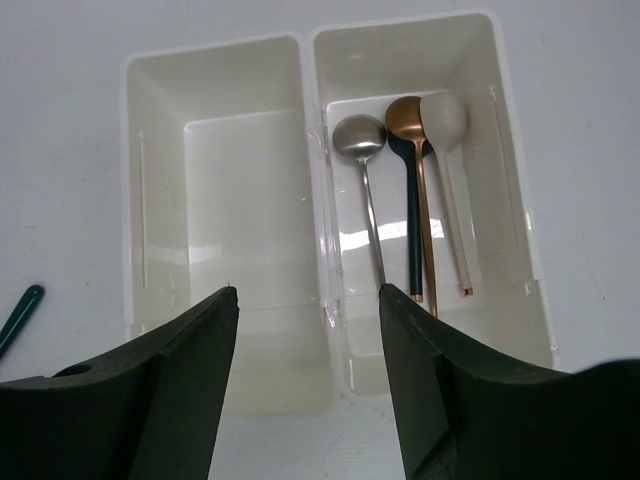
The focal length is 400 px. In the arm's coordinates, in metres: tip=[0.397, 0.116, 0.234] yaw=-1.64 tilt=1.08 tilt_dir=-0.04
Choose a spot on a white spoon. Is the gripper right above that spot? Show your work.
White spoon: pixel (443, 114)
Spot straight below the gripper: (323, 306)
Gap right in the picture ≈ 0.099 m
Gap up in the picture ≈ 0.159 m
Picture right, in the arm's axes = (cos(yaw), sin(yaw)) = (cos(-1.64), sin(-1.64)) = (-0.069, -0.998)
Picture up, in the arm's axes = (-sin(yaw), cos(yaw)) = (0.998, -0.069)
Move = gap right × picture right + gap up × picture up = 0.099 × (-0.069, -0.998) + 0.159 × (0.998, -0.069) = (0.152, -0.110) m
Goal = tip + move = (0.397, 0.116) + (0.152, -0.110) = (0.549, 0.006) m
Distance to move = √(0.152² + (-0.110)²) = 0.188 m
Lined up (within 0.02 m)? 0.188 ≥ 0.02, so no
